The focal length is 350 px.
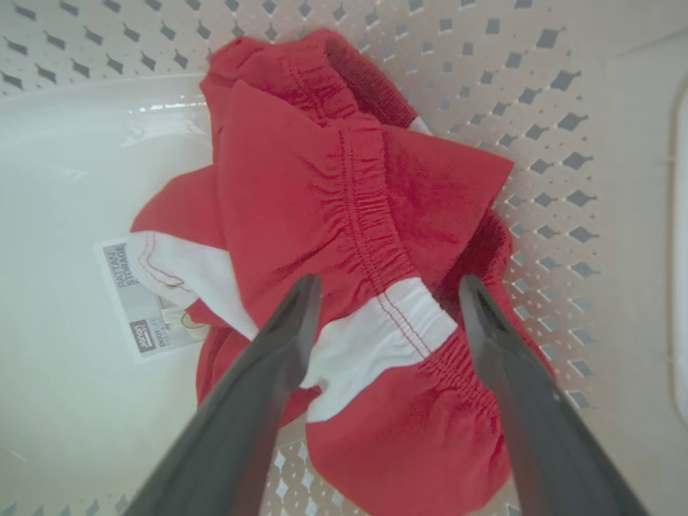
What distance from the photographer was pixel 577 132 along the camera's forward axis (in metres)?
0.114

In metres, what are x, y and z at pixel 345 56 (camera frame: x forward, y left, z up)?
(0.154, -0.001, 0.088)

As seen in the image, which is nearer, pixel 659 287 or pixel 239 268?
pixel 659 287

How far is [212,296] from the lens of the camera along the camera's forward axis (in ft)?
0.485

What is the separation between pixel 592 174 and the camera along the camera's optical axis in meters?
0.114

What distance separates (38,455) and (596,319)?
0.268m

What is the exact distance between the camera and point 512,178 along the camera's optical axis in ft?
0.480

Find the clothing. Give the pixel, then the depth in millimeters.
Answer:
(357, 180), 134 millimeters

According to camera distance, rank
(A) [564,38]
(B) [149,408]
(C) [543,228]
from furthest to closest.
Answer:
(B) [149,408], (C) [543,228], (A) [564,38]

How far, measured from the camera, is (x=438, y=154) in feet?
0.459

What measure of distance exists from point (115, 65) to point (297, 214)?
0.099m

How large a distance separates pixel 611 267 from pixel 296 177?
0.122 m

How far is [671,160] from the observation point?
91 mm

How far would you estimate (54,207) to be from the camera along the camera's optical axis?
0.172 meters

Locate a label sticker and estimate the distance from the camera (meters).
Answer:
[135, 302], 0.183 meters

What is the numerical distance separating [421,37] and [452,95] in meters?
0.028

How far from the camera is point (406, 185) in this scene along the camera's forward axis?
0.470 feet

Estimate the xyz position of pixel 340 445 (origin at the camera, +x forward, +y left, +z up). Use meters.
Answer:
(0.126, 0.001, -0.069)

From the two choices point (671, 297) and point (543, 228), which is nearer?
point (671, 297)
